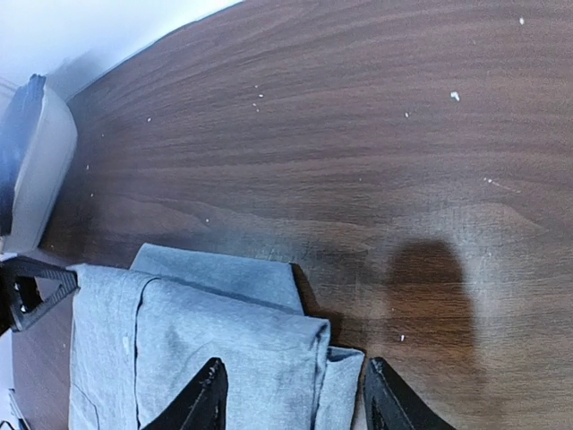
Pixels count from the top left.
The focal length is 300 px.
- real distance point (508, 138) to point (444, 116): 0.039 m
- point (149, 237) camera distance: 0.239 m
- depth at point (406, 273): 0.143 m
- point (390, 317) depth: 0.141 m
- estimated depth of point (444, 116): 0.150 m
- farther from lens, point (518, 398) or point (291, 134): point (291, 134)
